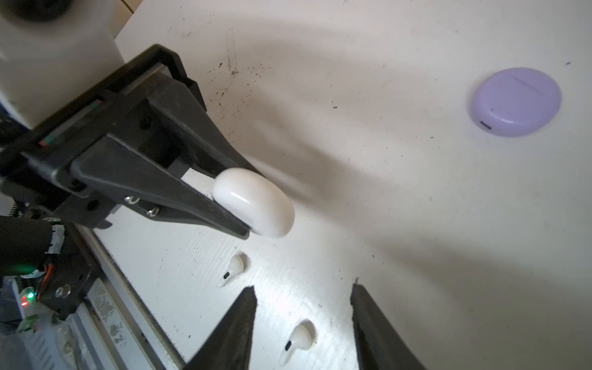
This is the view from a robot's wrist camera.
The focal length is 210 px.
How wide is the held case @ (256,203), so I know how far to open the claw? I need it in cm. Around 2 centimetres across.
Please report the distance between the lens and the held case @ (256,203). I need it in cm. Around 10 centimetres.
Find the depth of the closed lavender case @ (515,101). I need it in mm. 151 millimetres or so.
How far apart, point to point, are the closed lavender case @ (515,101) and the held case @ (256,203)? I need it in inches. ~8 inches
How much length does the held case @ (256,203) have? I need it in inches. 2 inches, roughly.
